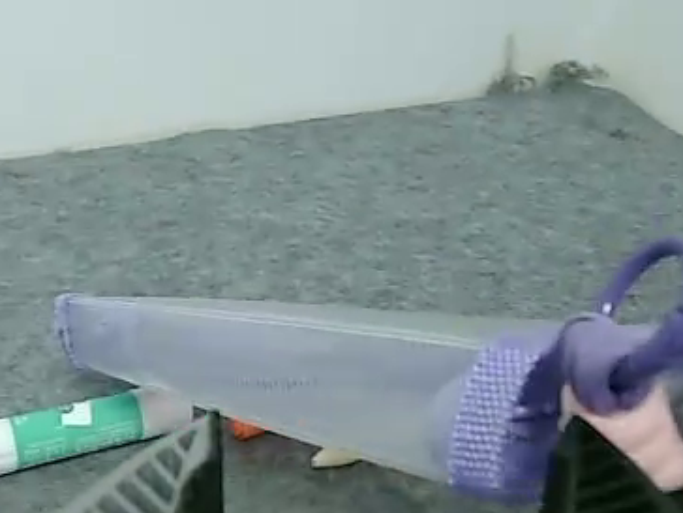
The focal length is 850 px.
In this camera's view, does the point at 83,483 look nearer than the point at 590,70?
Yes

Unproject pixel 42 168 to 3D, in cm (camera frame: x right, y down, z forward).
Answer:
(-17.6, -5.2, 49.2)

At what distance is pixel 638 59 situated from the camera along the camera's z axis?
751 millimetres

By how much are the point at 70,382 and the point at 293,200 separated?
8.19 inches

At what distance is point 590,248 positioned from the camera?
531 mm

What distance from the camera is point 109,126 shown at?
533 mm

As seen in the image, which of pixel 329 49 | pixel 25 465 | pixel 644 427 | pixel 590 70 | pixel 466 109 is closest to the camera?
pixel 644 427

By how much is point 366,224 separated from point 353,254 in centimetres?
3.7

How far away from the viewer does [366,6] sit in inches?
24.22

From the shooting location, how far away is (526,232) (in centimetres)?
53.5

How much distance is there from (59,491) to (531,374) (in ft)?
0.706

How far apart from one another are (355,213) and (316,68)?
148 mm

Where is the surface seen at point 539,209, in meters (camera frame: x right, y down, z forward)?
(0.129, -0.030, 0.566)

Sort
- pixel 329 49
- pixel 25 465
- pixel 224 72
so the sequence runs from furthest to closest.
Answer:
pixel 329 49 → pixel 224 72 → pixel 25 465

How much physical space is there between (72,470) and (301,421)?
0.149 m

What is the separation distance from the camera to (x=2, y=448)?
290 millimetres

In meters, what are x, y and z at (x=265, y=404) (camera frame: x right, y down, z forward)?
(-0.019, 0.037, 0.209)

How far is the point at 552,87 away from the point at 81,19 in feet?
1.441

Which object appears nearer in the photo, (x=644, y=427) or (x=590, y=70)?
(x=644, y=427)

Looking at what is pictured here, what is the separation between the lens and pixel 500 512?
0.333 meters

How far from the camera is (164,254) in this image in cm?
44.2

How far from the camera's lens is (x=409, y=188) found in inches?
22.01

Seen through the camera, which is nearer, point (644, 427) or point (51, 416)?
point (644, 427)
